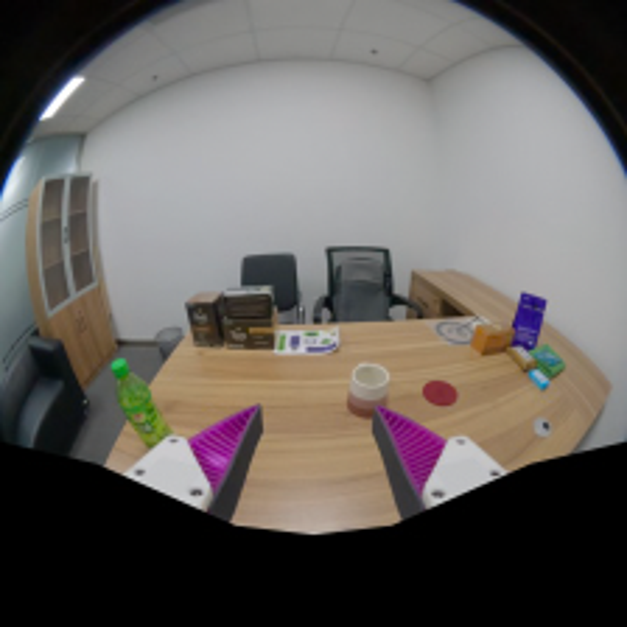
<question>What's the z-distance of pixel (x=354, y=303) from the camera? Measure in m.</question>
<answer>1.385</answer>
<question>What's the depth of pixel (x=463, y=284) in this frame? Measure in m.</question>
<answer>1.290</answer>
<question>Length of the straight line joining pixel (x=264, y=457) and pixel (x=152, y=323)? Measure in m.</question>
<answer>2.190</answer>
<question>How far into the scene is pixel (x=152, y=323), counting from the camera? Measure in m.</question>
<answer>1.973</answer>
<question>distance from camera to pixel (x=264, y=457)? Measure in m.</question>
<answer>0.361</answer>
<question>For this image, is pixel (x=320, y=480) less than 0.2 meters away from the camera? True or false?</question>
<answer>False</answer>
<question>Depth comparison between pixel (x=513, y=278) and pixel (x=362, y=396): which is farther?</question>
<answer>pixel (x=513, y=278)</answer>
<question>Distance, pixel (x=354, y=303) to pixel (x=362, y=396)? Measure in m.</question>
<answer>0.984</answer>
